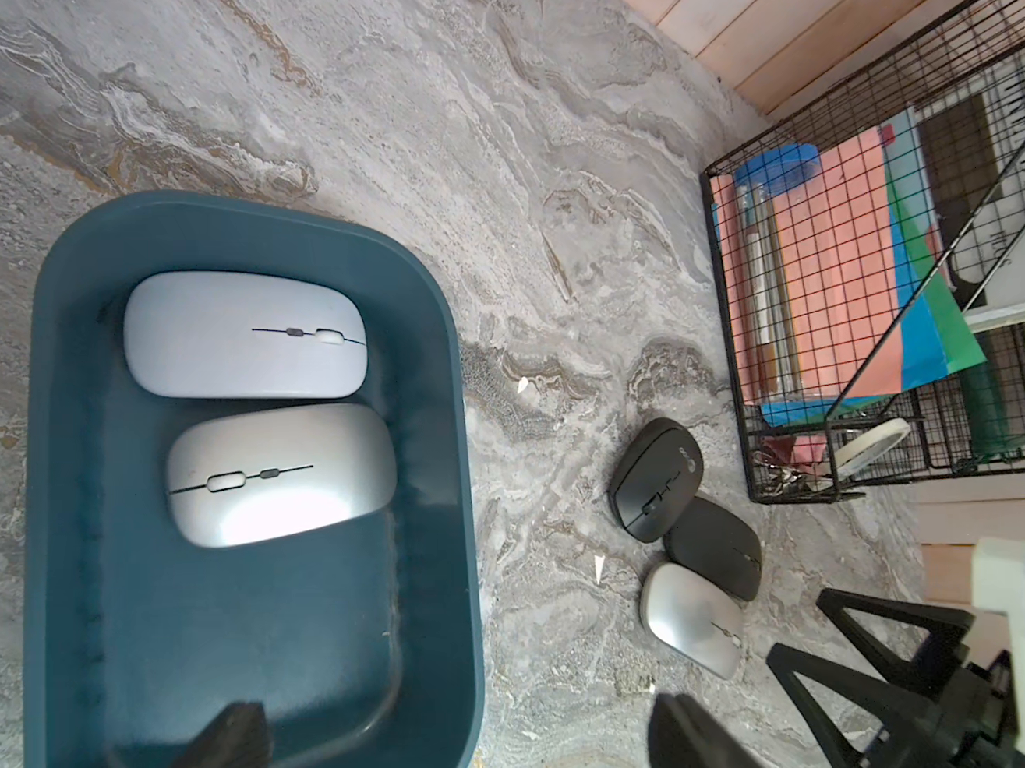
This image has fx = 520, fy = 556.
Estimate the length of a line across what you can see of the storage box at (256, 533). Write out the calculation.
Physical size ≈ 16.6 cm
Edge pixels: (26, 533), (474, 533)
Apparent size = 474 − 26 = 448 px
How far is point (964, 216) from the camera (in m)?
0.405
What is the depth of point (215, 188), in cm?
27.5
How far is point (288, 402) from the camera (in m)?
0.274
